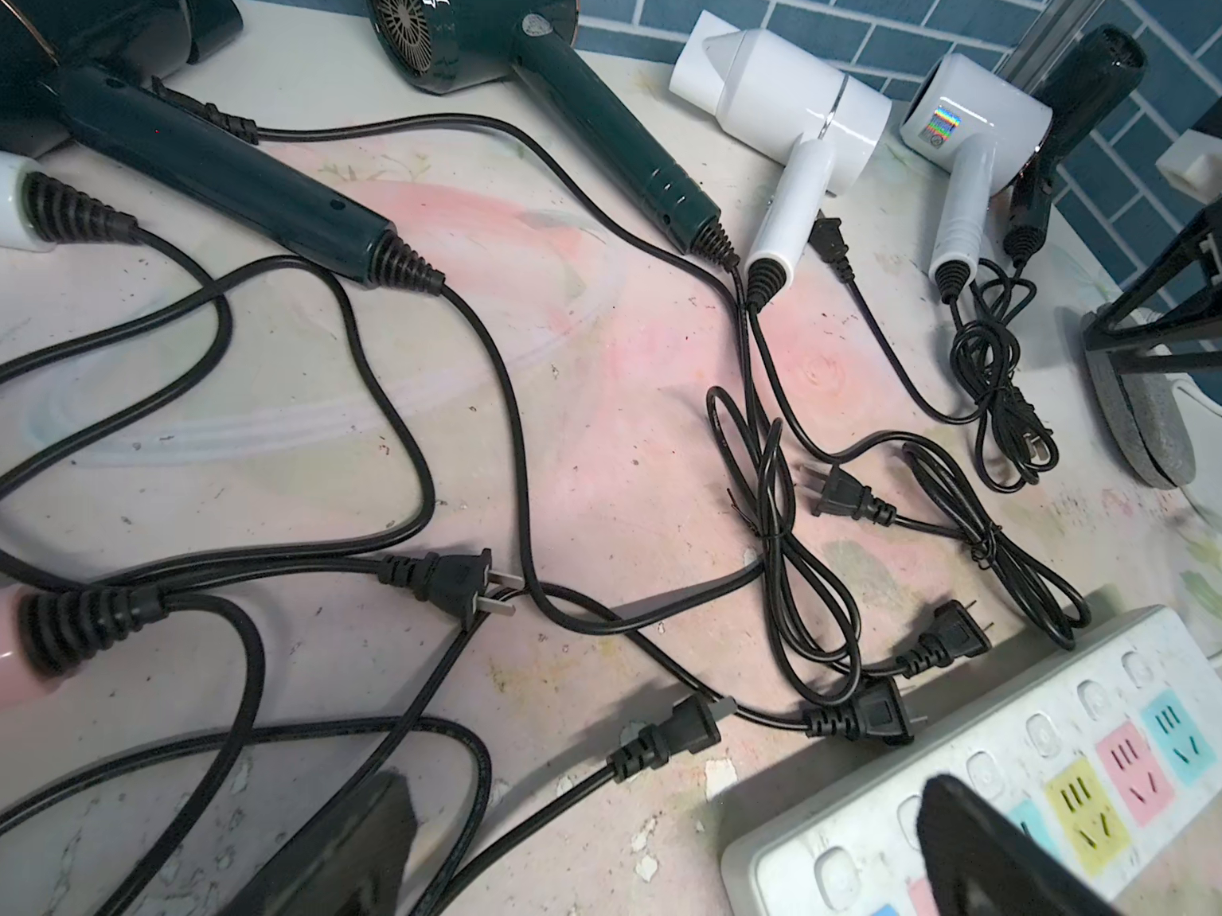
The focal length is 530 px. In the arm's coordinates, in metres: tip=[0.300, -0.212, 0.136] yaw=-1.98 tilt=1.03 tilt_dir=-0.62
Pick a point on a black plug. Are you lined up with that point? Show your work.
Black plug: pixel (687, 731)
Going straight down, the gripper lands at: (563, 791)
Gap right in the image: about 0.041 m
Gap up in the image: about 0.018 m
Image right, in the arm's axes = (cos(yaw), sin(yaw)) = (cos(-1.98), sin(-1.98)) = (-0.398, -0.917)
Image up, in the arm's axes = (-sin(yaw), cos(yaw)) = (0.917, -0.398)
Move = gap right * image right + gap up * image up = 0.041 * (-0.398, -0.917) + 0.018 * (0.917, -0.398) = (0.000, -0.045) m
Goal = tip + move = (0.300, -0.212) + (0.000, -0.045) = (0.300, -0.257) m
Length of the move = sqrt(0.000^2 + (-0.045)^2) = 0.045 m
Lined up (within 0.02 m)? 0.045 >= 0.02, so no
